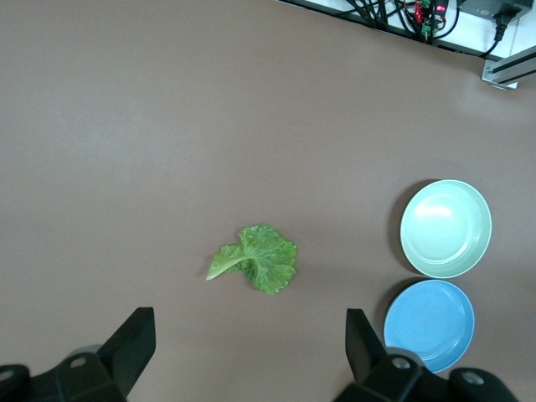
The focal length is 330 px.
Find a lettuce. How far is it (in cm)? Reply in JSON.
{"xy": [263, 255], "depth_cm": 60.5}
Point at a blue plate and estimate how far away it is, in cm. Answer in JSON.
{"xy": [430, 317], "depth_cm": 66.9}
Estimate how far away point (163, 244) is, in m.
0.596
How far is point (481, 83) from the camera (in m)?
0.658
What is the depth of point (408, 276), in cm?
66.5
